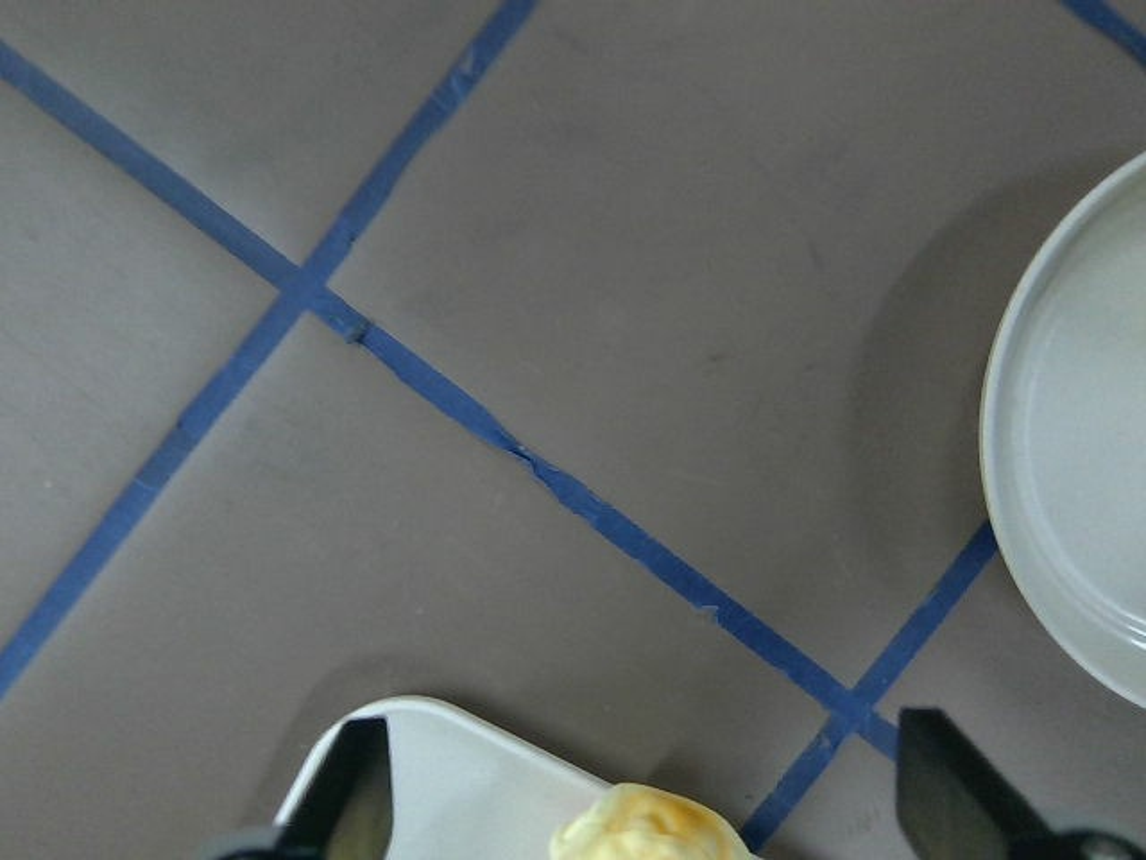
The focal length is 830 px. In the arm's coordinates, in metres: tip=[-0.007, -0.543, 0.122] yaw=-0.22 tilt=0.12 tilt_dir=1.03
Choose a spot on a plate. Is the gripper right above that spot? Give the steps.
Plate: at (1064, 389)
Where the gripper would land: (600, 603)
Gap right in the picture ≈ 0.150 m
Gap up in the picture ≈ 0.067 m
Picture right, in the arm's axes = (cos(yaw), sin(yaw)) = (cos(-0.22), sin(-0.22)) = (0.976, -0.218)
Picture up, in the arm's axes = (-sin(yaw), cos(yaw)) = (0.218, 0.976)
Move = gap right × picture right + gap up × picture up = 0.150 × (0.976, -0.218) + 0.067 × (0.218, 0.976) = (0.161, 0.033) m
Target = tip + move = (-0.007, -0.543) + (0.161, 0.033) = (0.154, -0.510) m
Distance to move = √(0.161² + 0.033²) = 0.164 m
Lined up (within 0.02 m)? 0.164 ≥ 0.02, so no
